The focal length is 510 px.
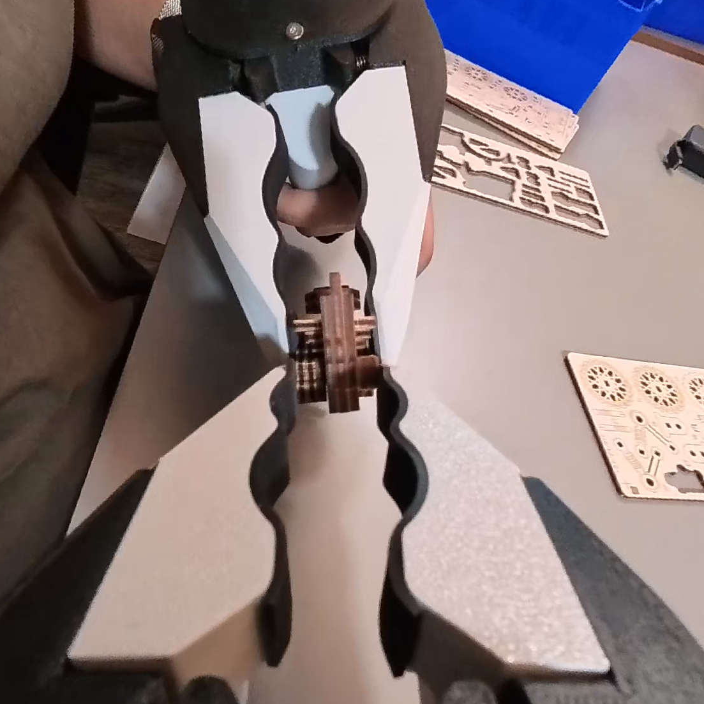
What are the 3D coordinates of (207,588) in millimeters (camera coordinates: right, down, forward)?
(-20, 34, 68)

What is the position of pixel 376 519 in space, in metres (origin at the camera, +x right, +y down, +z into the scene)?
(0.010, 0.070, 0.204)

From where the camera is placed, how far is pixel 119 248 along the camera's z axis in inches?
11.62

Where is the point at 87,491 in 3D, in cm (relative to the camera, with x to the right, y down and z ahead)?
(-9.6, 5.2, 17.9)

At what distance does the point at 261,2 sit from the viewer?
0.606 feet

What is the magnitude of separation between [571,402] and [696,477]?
0.075 m

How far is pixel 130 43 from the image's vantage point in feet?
1.052

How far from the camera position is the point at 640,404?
0.957 ft

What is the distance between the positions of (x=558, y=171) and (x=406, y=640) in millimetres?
455

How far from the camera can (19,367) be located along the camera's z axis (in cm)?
16.9

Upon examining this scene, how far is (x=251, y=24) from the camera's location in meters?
0.183

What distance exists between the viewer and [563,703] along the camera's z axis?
5.5 cm

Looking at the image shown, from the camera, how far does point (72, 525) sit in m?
0.170

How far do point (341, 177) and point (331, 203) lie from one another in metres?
0.011

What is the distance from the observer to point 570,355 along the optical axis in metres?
0.302
